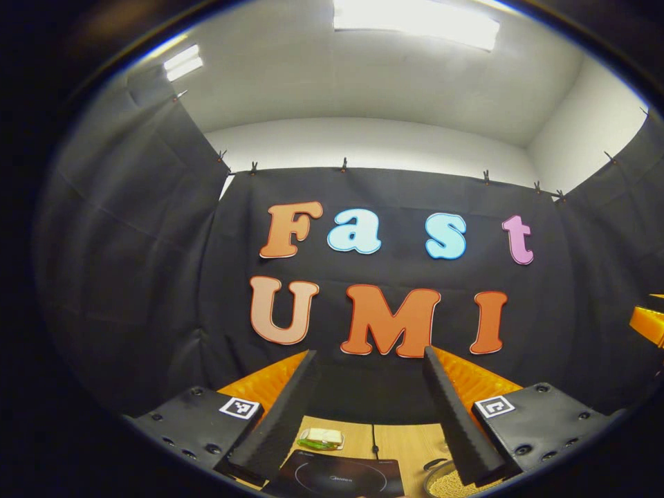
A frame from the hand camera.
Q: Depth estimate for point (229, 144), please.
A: 2120 mm
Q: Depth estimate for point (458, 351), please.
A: 633 mm
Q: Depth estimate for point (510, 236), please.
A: 702 mm
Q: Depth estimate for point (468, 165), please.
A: 1580 mm
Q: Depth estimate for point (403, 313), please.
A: 735 mm
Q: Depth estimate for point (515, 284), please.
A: 641 mm
